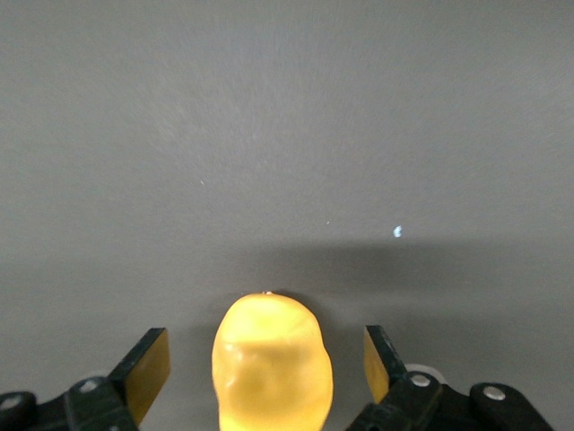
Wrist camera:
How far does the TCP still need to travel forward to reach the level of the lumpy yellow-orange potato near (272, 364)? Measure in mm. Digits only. 6
